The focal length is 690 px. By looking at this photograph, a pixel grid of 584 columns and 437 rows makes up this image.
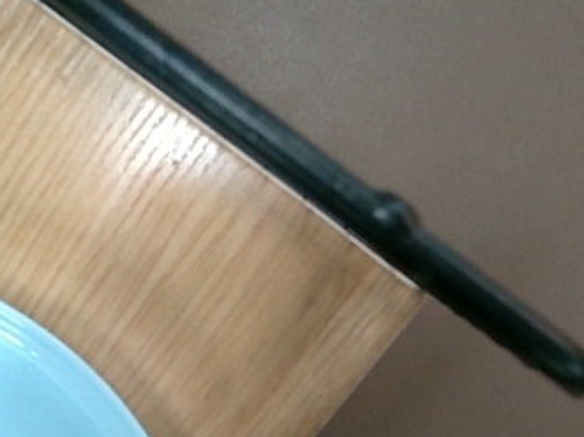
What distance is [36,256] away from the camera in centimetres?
16.1

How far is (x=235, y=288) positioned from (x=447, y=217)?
7.16 inches

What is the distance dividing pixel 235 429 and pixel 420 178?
7.36 inches

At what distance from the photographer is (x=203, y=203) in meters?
0.159

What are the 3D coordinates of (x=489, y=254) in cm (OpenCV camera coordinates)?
(9.0, 1.7, 32.1)

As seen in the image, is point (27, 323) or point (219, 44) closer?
point (27, 323)

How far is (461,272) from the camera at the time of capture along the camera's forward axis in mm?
71

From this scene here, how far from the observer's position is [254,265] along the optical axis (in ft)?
0.523

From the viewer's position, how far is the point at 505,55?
1.042 ft

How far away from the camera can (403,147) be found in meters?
0.319

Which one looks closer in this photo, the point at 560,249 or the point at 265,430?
the point at 265,430

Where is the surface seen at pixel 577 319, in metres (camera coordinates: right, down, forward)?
(0.131, 0.047, 0.323)

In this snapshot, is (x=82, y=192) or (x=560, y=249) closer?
(x=82, y=192)

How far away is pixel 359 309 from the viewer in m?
0.158

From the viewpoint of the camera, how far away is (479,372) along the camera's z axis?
324 mm

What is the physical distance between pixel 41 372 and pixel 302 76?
0.659ft

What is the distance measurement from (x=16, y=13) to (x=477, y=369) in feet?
0.833

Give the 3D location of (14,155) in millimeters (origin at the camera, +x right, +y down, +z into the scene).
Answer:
(-66, -15, 159)

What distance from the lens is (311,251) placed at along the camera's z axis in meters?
0.158

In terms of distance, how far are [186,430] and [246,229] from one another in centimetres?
5.2

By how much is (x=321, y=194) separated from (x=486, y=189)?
26.4cm
